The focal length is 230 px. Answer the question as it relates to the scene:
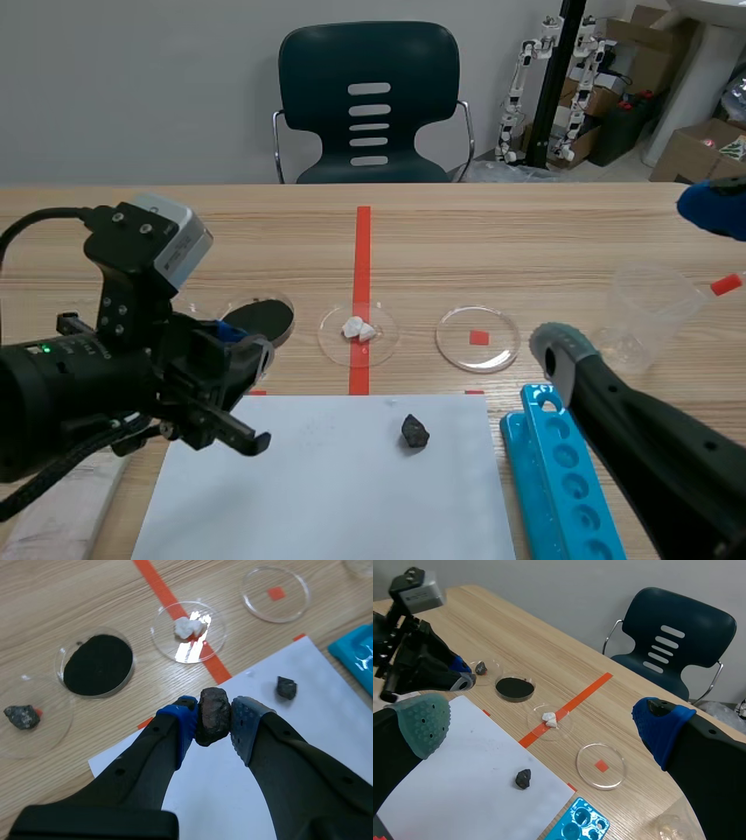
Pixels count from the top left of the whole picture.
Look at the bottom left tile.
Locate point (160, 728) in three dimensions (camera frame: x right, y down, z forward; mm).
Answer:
(-13, 11, 103)

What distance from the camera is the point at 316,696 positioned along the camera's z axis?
0.872ft

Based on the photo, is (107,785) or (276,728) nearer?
(107,785)

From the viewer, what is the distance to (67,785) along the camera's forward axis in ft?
0.751

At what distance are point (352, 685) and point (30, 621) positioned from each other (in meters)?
0.404

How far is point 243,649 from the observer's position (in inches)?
11.09

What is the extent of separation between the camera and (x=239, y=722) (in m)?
0.122

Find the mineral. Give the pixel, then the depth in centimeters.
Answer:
[213,723], 12.9 centimeters

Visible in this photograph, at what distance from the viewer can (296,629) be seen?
29.4 centimetres

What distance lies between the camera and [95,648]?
0.895 ft

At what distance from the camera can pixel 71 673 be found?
0.863ft

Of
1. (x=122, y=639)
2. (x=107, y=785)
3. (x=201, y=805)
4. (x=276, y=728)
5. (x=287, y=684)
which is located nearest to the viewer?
(x=107, y=785)

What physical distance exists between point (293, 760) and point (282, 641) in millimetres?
238

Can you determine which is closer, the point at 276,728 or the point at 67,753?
the point at 276,728

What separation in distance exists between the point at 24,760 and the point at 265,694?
26.9cm

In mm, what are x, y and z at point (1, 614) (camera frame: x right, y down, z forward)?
(-238, -115, 288)

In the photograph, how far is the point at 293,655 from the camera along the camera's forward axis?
11.08 inches

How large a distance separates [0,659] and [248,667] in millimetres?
295
